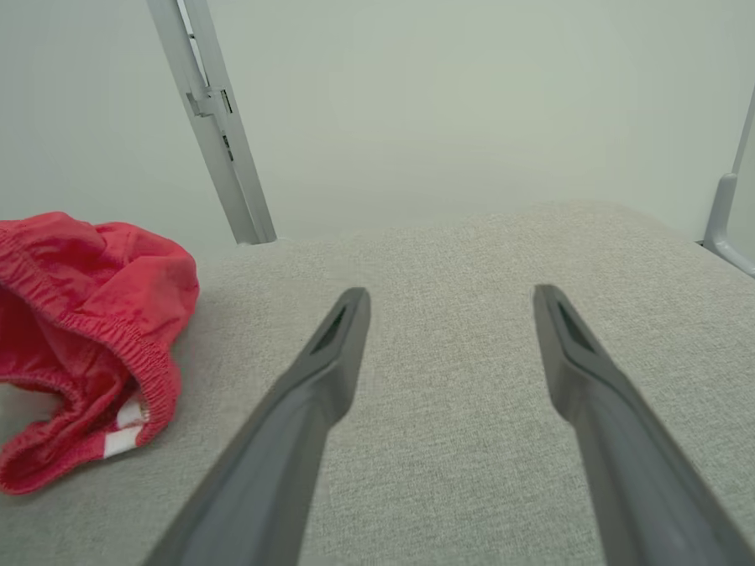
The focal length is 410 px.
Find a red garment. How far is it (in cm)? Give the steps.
Position in the image: (65, 327)
Opposite edges: (16, 493), (69, 216)
Span in the image = sqrt((69 - 16)^2 + (493 - 216)^2) = 282 px
Physical span: about 14.6 cm
Depth = focal length * physical span / span in the image = 410 * 14.6 / 282 = 21.2 cm
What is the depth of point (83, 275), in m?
0.225
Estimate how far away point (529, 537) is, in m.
0.181
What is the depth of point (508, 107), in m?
0.729
